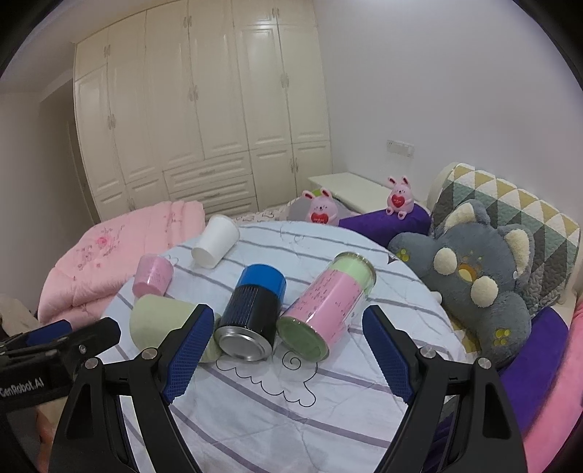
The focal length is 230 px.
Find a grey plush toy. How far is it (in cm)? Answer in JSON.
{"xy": [478, 266], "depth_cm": 49.1}
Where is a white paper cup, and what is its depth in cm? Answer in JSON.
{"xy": [219, 235], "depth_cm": 39.7}
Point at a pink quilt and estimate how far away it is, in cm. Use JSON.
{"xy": [138, 229], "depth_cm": 104.8}
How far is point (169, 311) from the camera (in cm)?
21.9
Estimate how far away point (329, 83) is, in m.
1.581
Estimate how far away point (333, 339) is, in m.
0.202
